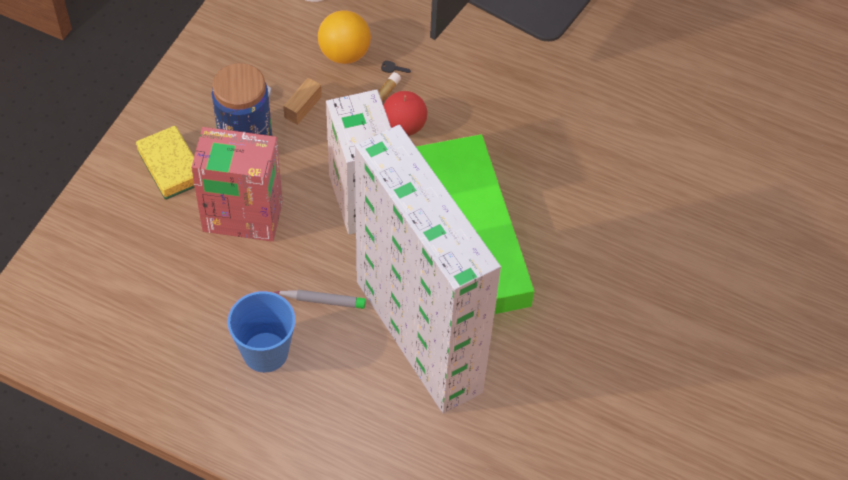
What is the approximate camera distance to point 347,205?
188.5 centimetres

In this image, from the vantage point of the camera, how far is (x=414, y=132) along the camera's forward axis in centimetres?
200.6

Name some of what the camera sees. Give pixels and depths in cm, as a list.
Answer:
- block [302, 101]: 202.1 cm

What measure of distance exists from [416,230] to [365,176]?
4.39 inches

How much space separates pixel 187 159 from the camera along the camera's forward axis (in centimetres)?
196.6

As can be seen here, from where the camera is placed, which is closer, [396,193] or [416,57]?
[396,193]

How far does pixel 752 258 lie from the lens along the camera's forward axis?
194.1cm

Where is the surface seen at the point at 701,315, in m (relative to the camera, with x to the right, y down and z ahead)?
(0.352, 0.096, 1.894)

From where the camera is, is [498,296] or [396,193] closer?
[396,193]

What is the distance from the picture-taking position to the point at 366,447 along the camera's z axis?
5.850 feet

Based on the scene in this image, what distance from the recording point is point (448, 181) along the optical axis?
6.372 ft

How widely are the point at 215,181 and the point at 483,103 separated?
1.398 feet

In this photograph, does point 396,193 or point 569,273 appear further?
point 569,273

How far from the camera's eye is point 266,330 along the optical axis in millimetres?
1853

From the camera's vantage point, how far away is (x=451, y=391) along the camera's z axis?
1.768 metres

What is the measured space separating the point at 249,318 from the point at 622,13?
735mm

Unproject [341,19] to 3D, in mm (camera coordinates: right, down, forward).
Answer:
(-113, -301, 2040)

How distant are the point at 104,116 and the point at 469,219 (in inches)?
55.05
